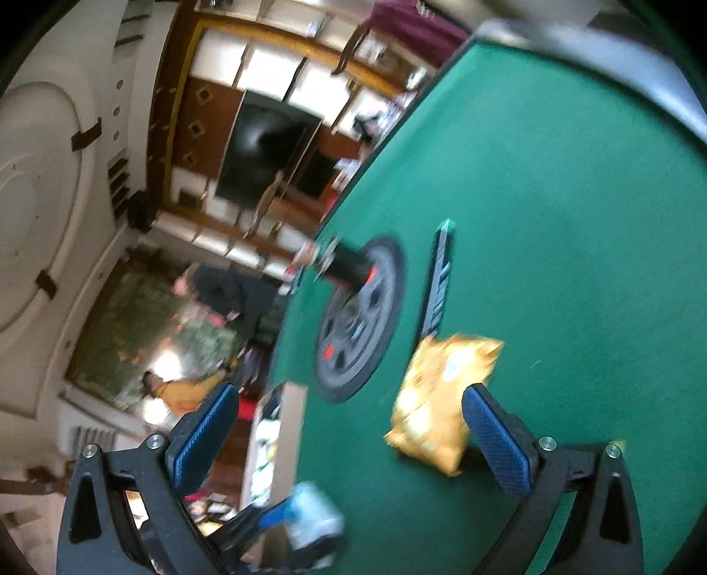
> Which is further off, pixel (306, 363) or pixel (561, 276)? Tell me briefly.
Pixel (306, 363) is more distant.
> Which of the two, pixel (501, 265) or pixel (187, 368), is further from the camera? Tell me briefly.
The farther one is pixel (187, 368).
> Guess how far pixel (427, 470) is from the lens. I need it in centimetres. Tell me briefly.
About 15 centimeters.
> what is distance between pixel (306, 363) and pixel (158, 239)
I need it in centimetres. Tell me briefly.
approx 356 centimeters
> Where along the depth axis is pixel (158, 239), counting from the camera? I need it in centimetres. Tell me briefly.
Its depth is about 286 centimeters.
